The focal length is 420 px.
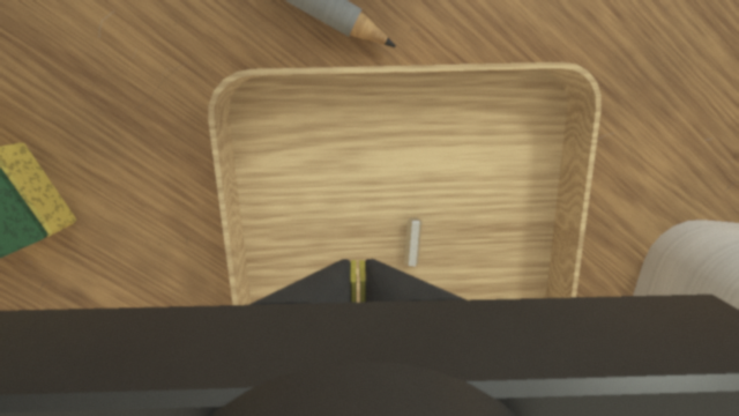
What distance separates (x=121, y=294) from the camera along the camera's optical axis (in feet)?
0.937

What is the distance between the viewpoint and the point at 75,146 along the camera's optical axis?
256 mm

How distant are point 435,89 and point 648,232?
186 millimetres

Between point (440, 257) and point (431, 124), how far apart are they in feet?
0.299

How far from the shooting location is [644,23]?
0.256m

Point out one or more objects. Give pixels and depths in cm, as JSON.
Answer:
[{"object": "tray", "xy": [403, 163], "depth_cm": 26.9}, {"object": "marker", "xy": [343, 19], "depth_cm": 23.0}]

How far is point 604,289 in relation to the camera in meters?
0.309

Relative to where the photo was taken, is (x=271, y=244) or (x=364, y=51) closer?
(x=364, y=51)

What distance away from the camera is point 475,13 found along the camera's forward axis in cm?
24.8

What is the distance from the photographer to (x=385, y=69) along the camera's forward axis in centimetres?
22.1

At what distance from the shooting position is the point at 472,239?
0.942ft

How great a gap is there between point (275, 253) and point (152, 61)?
13.7 centimetres

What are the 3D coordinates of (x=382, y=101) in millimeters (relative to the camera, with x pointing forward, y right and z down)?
(257, 8, -66)

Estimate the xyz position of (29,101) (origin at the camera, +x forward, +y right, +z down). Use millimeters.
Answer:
(247, -201, -63)

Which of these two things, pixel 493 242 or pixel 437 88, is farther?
pixel 493 242

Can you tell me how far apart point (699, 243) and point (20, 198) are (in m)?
0.413

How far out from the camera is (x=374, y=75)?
0.252m
